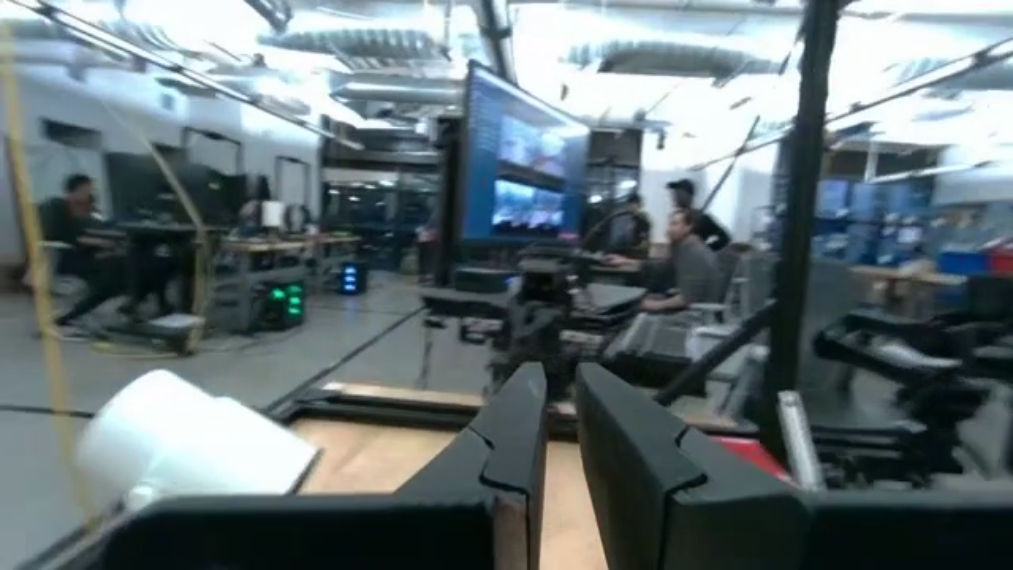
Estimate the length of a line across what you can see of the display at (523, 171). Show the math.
True span ≈ 38.2 cm
Opposite edges: (519, 240), (529, 93)
Span in the image = √((529 − 519)² + (240 − 93)²) = 147 px
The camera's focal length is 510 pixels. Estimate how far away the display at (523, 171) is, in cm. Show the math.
Depth = focal length × true span / span in the image = 510 × 38.2 / 147 = 132.5 cm
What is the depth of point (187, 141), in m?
4.500
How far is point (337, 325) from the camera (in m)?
4.500
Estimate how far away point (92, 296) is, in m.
3.891
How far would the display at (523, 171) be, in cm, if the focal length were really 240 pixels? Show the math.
Depth = focal length × true span / span in the image = 240 × 38.2 / 147 = 62.4 cm
